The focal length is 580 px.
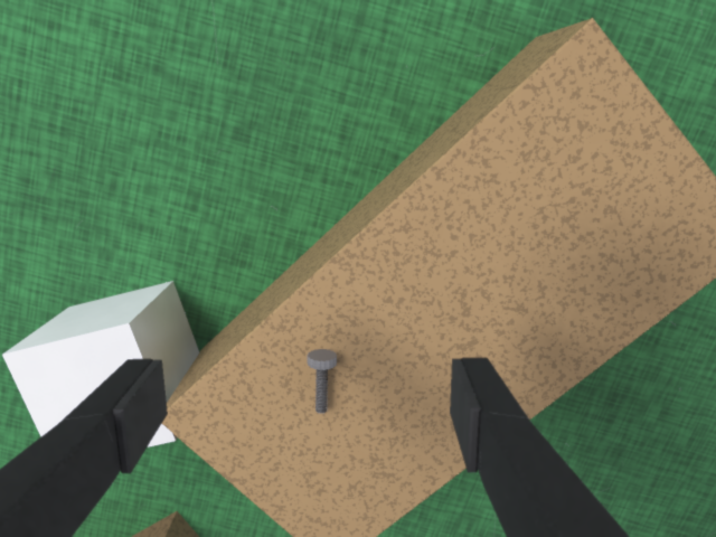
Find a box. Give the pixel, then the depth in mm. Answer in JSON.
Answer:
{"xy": [462, 267], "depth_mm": 231}

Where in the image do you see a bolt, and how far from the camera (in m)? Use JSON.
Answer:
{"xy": [321, 380], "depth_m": 0.238}

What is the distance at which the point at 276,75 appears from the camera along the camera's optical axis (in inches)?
11.12

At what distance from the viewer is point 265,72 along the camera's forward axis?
0.282 meters

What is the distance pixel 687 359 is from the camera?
0.321m

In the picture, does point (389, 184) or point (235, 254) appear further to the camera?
point (235, 254)

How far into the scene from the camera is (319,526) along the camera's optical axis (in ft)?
0.879

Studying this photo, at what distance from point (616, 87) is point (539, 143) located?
1.29 inches

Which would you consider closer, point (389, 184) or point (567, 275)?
point (567, 275)

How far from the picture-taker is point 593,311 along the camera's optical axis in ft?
0.773

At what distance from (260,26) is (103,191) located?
11.6cm

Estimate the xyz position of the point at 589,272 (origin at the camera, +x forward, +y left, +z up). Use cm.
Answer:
(23.1, -9.1, -0.2)

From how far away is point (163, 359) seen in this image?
0.280 m

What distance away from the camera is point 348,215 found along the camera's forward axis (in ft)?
0.955

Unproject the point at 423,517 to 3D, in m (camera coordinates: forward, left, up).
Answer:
(0.354, -0.040, -0.151)

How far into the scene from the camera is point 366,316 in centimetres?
23.8

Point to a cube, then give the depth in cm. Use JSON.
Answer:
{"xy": [100, 349], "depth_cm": 25.9}

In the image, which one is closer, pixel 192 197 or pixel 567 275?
pixel 567 275

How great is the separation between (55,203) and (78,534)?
209 millimetres

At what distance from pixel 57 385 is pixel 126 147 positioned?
12.0cm
